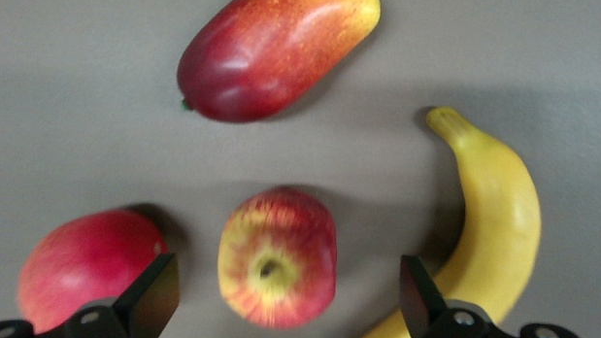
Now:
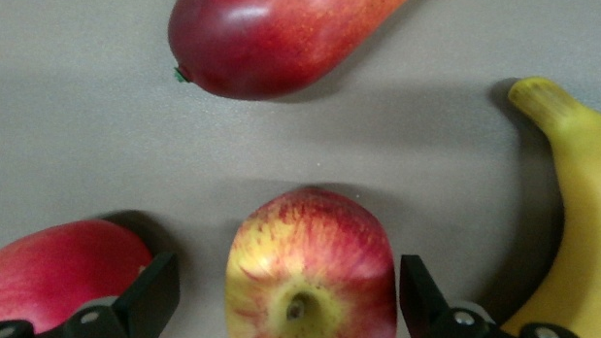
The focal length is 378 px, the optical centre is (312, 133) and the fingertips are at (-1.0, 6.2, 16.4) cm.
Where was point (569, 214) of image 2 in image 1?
[465, 205]
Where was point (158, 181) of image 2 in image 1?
[166, 180]
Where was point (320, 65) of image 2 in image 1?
[284, 102]
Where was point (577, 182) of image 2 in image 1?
[468, 183]
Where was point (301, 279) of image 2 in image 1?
[269, 251]
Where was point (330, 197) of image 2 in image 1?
[294, 195]
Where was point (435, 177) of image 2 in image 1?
[374, 178]
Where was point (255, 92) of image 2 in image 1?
[239, 119]
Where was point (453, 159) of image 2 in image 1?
[387, 165]
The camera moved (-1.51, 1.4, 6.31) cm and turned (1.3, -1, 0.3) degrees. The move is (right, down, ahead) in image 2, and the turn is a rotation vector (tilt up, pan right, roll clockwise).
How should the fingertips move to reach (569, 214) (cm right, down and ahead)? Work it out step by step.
Match in image 1: (465, 205)
Lens distortion: small
Corrected for the turn = (465, 205) rotated by (-1.3, 1, -0.3) degrees = (474, 214)
Disparity in x = 474 - 569 = -95 px
Pixels from centre = 474 - 312 = 162 px
Depth = (focal length × move right - pixels from centre × move ahead) / disparity = (378 × (-1.51) - 162 × 6.31) / (-95) = (-570.78 - 1022.22) / (-95) = -1593 / (-95) = 16.8 cm
Right of the camera = (x - centre x) × depth / focal length = (569 - 312) × 16.8 / 378 = 11.4 cm
Down from the camera = (y - centre y) × depth / focal length = (214 - 133) × 16.8 / 378 = 3.6 cm
Offset = (right, down, depth) - fingertips = (11.4, 3.6, 16.8) - (-1.0, 6.2, 16.4) = (12.4, -2.6, 0.4) cm
Between the fingers? no
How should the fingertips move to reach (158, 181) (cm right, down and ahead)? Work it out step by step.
Match in image 1: (166, 180)
Lens distortion: small
Corrected for the turn = (166, 180) rotated by (-1.3, 1, -0.3) degrees = (173, 189)
Disparity in x = 173 - 158 = 15 px
Pixels from centre = 173 - 312 = -139 px
Depth = (focal length × move right - pixels from centre × move ahead) / disparity = (378 × (-1.51) - (-139) × 6.31) / 15 = (-570.78 - (-877.09)) / 15 = 306.31 / 15 = 20.4 cm
Right of the camera = (x - centre x) × depth / focal length = (158 - 312) × 20.4 / 378 = -8.3 cm
Down from the camera = (y - centre y) × depth / focal length = (181 - 133) × 20.4 / 378 = 2.6 cm
Offset = (right, down, depth) - fingertips = (-8.3, 2.6, 20.4) - (-1.0, 6.2, 16.4) = (-7.3, -3.6, 4.0) cm
Between the fingers? no
